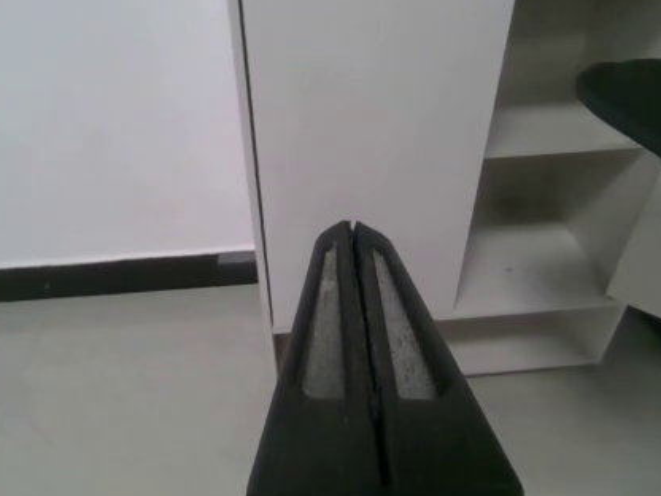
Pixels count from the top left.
Of the cabinet at (377, 113) and the point at (509, 147), the more remote from the camera is the point at (509, 147).
Of the point at (353, 205) and the point at (556, 46), the more remote from the camera is the point at (556, 46).
The camera sees the point at (131, 374) at a depth of 858 mm.
The actual distance between the point at (353, 205) and the cabinet at (377, 113) is close to 118 mm.
The point at (80, 126) lies at roughly 824 mm from the camera.
The depth at the point at (197, 96) is 825 mm.
Measured in 3D, the distance from the point at (197, 96) to the point at (80, 126) is 198 mm.
